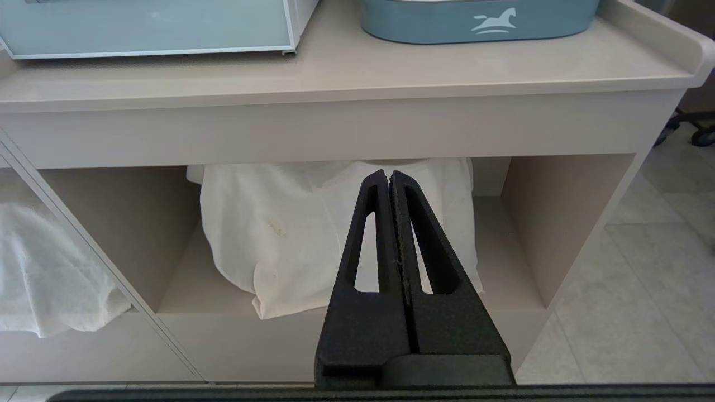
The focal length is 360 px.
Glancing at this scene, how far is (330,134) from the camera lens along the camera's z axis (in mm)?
448

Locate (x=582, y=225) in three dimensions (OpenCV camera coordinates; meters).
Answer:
(0.369, 0.042, 0.602)

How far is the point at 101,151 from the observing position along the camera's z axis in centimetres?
47.3

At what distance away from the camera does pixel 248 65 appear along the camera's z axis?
0.462m

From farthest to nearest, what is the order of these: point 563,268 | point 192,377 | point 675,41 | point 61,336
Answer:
1. point 192,377
2. point 61,336
3. point 563,268
4. point 675,41

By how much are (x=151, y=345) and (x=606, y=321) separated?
51.09 inches

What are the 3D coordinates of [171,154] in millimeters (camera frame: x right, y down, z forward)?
(-244, -60, 474)

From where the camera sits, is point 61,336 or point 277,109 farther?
point 61,336

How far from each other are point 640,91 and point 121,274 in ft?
2.762

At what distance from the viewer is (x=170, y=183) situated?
838mm

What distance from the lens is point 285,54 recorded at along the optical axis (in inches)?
18.98

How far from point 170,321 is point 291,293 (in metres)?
0.283

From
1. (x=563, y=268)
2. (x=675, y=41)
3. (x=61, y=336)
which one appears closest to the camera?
(x=675, y=41)

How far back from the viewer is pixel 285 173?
0.628m

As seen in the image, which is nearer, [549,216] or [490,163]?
[549,216]

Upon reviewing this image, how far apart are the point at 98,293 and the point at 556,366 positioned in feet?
3.890

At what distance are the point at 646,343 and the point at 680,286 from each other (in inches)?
10.94

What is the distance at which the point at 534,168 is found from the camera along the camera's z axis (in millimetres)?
771

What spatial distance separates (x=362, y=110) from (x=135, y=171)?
0.530m

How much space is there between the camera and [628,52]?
1.437 ft

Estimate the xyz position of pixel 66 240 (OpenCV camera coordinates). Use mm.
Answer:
(-599, 83, 739)

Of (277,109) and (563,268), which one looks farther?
(563,268)

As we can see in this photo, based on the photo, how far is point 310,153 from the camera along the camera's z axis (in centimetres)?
47.0
